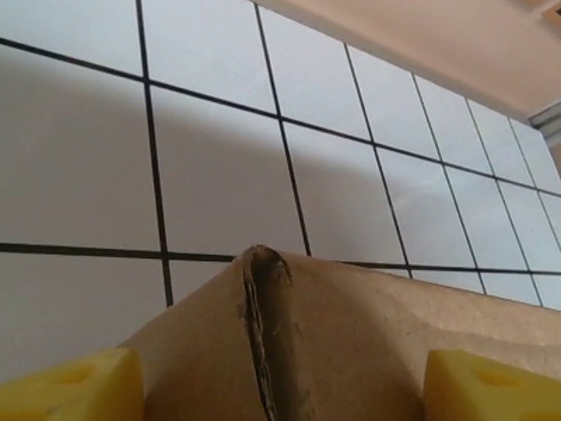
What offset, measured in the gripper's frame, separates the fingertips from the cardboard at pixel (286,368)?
Right: 0.1 cm, then up: 0.9 cm, then back: 0.7 cm
